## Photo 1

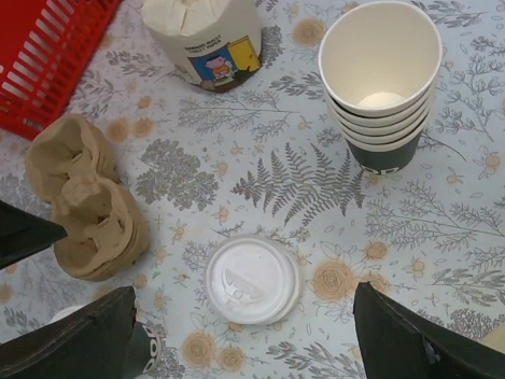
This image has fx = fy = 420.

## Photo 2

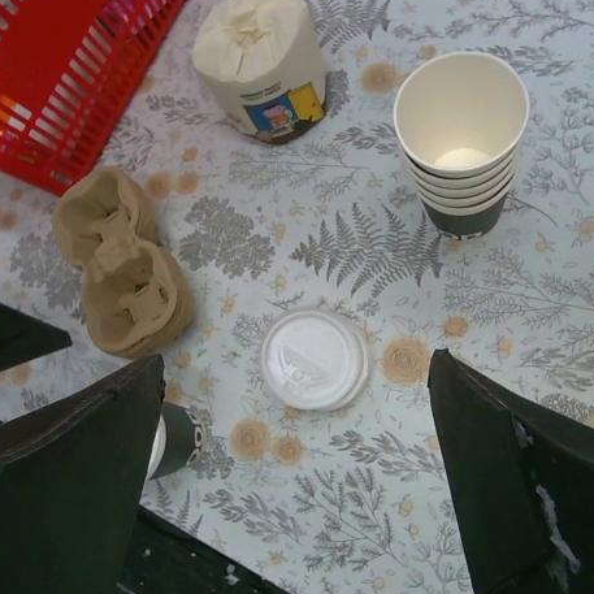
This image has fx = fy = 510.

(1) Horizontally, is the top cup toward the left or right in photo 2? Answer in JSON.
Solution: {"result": "right"}
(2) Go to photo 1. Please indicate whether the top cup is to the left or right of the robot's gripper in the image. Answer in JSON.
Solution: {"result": "right"}
